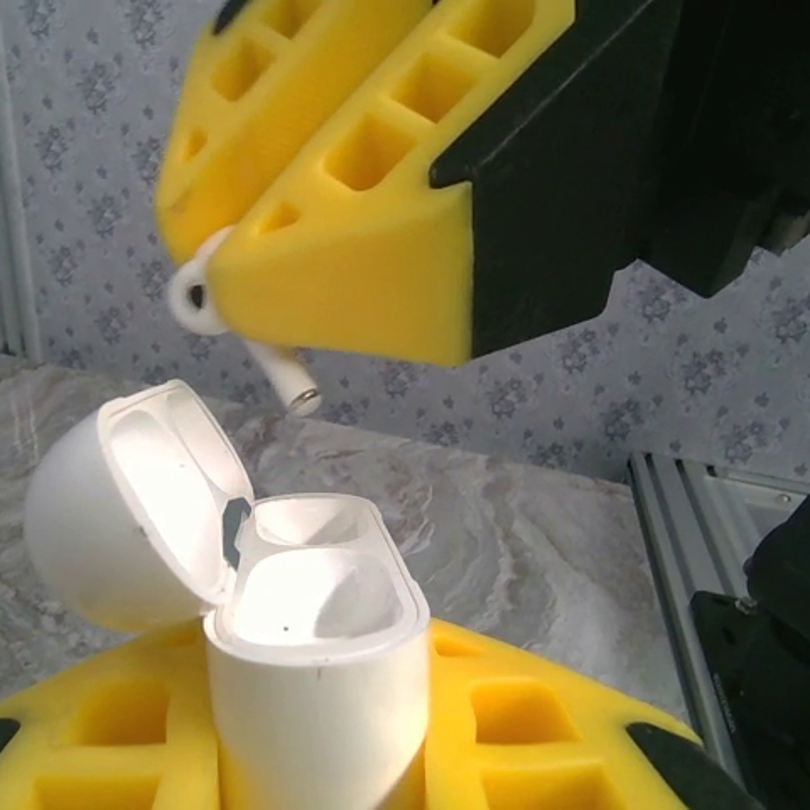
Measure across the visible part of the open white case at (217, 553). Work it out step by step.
True size ≈ 4.5 cm
Edge pixels: (98, 410), (404, 777)
Size in the image = sqrt((404 - 98)^2 + (777 - 410)^2) = 478 px
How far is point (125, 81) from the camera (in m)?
0.664
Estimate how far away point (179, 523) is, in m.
0.072
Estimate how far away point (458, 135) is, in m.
0.081
